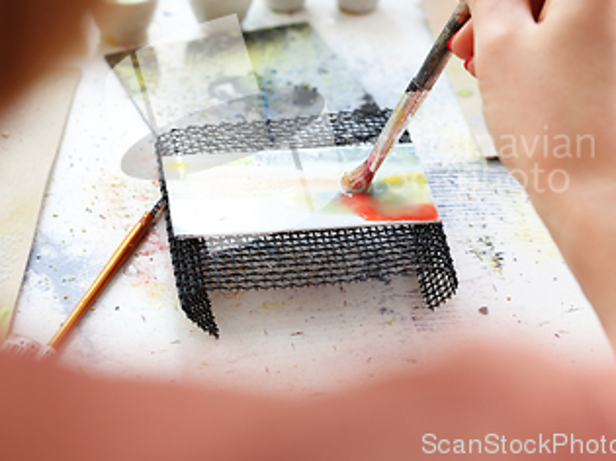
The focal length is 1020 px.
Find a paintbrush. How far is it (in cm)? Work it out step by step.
Pixel: (90, 293)
Edge pixels: (28, 354), (163, 198)
Span in pixels = √((163 − 28)² + (354 − 198)²) = 206 px
Actual span ≈ 7.9 cm
Distance = focal length × actual span ÷ span in pixels = 1020 × 7.9 ÷ 206 = 39.1 cm
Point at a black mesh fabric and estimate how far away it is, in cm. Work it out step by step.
Pixel: (300, 245)
Edge pixels: (167, 209), (448, 249)
Span in pixels = √((448 − 167)² + (249 − 209)²) = 284 px
Actual span ≈ 11.9 cm
Distance = focal length × actual span ÷ span in pixels = 1020 × 11.9 ÷ 284 = 42.7 cm
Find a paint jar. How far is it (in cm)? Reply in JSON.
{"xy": [126, 8], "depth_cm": 52.7}
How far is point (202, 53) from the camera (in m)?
0.550
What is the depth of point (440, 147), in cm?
51.2
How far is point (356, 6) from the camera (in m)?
0.590
